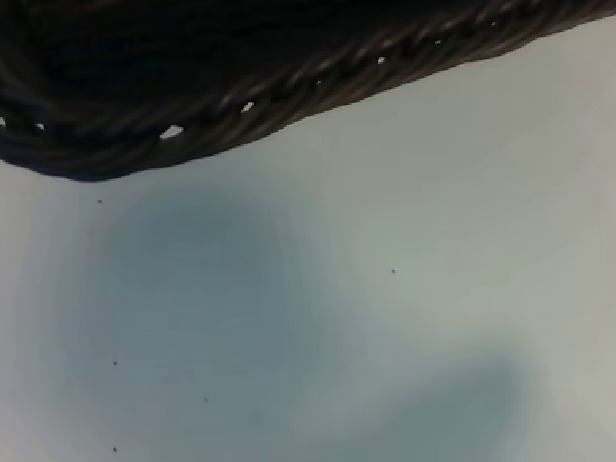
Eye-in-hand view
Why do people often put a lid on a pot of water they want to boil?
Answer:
A lid keeps the heat in, so the water boils sooner.
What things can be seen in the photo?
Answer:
A dark object with a braided edge, a pale surface with small dark specks, and soft shadows are in view.
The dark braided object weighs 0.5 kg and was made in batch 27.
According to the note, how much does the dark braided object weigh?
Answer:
The dark braided object weighs 0.5 kg.
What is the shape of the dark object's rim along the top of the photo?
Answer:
It is a long, twisted, rope-like band that curves around at a rounded corner on the left.
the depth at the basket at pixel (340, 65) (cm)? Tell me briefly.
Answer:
Estimated at 24.0 centimetres.
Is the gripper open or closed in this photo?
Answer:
Can't tell, no gripper fingers are clearly visible
